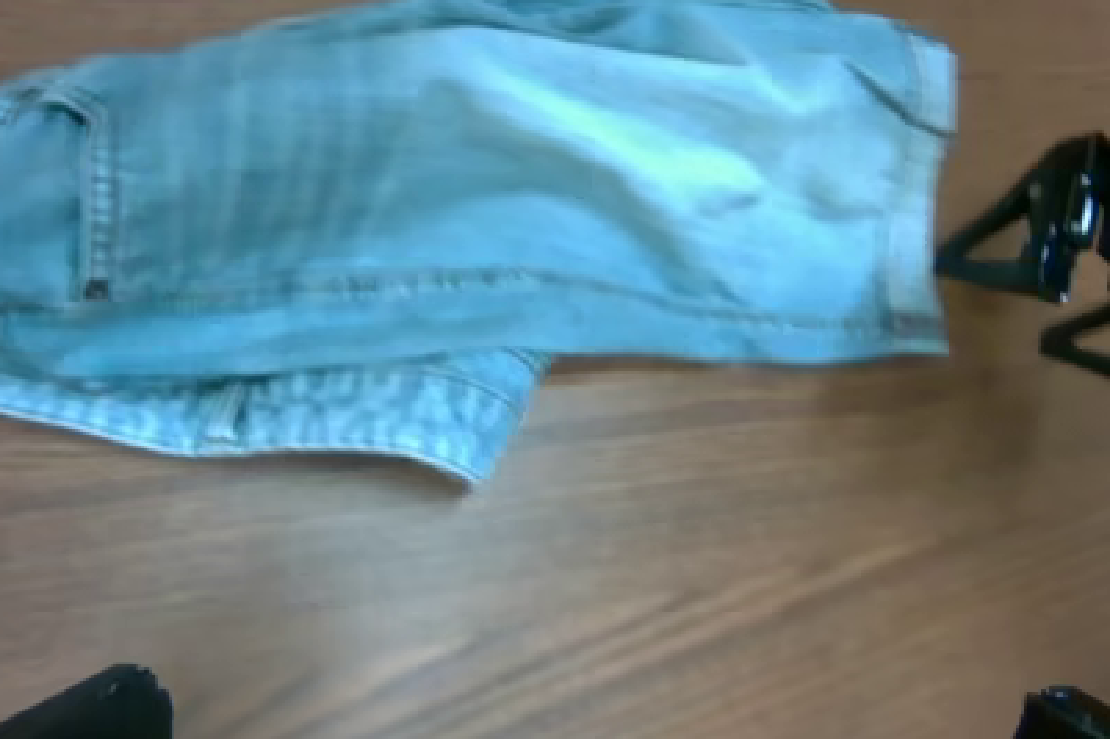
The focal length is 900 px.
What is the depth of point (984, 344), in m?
0.532
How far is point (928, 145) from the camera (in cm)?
51.5
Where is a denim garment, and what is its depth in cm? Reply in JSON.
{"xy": [267, 239], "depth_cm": 35.4}
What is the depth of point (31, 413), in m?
0.358
